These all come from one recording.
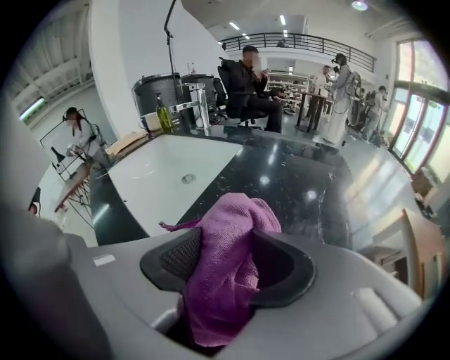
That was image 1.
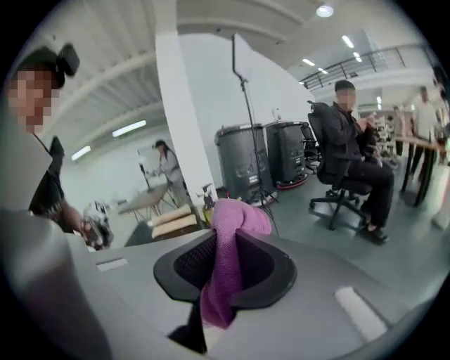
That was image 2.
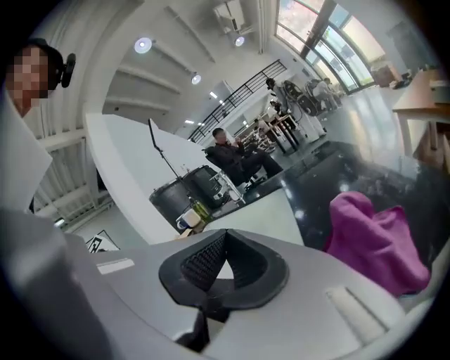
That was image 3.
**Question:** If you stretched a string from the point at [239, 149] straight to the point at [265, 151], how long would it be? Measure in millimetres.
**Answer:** approx 426 mm

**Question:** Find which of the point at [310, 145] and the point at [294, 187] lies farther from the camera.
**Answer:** Farther: the point at [310, 145]

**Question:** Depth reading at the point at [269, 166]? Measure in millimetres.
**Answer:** It's 1454 mm away.

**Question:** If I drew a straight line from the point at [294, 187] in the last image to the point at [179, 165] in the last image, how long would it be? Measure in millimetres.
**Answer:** Close to 2588 mm.

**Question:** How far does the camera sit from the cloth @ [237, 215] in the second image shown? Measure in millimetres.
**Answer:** The camera is 109 mm from the cloth @ [237, 215] in the second image shown.

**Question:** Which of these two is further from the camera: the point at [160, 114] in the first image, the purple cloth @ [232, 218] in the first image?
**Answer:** The more distant is the point at [160, 114] in the first image.

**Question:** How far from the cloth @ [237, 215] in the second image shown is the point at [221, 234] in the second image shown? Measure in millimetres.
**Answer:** approx 26 mm

